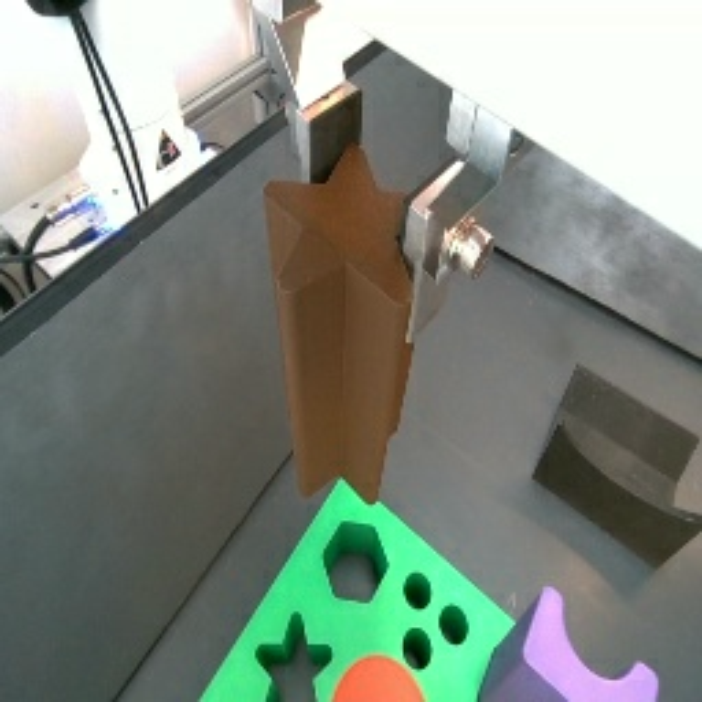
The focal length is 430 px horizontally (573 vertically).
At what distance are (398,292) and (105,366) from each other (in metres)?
0.311

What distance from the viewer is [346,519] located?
1.189 feet

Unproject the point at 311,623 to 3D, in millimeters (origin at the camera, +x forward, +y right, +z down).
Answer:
(322, -24, 153)

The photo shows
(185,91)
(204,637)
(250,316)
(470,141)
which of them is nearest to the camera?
(470,141)

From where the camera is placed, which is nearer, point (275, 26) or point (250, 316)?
point (275, 26)

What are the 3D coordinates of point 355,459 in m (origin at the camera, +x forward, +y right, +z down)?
(0.178, 0.005, 0.033)

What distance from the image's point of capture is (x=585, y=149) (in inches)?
2.66

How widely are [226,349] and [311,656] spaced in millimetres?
214

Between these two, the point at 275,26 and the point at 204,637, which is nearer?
the point at 275,26

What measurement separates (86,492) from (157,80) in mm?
355

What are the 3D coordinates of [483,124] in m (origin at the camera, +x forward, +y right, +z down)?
(0.099, 0.033, -0.040)

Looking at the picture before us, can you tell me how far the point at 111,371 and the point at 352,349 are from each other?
0.933ft

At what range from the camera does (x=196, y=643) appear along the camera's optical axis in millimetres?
362

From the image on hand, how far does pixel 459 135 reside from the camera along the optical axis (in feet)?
0.350

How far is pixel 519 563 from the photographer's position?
0.393 m

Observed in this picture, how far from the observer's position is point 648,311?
20.42 inches

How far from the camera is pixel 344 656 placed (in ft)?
1.019

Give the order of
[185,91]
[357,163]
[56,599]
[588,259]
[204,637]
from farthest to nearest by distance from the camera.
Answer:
[185,91]
[588,259]
[204,637]
[56,599]
[357,163]

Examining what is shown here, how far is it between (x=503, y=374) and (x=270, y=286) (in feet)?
0.911

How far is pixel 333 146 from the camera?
0.147 m

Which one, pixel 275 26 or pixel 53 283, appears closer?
pixel 275 26

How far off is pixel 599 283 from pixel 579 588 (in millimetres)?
299

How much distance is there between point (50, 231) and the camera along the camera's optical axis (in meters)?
0.577
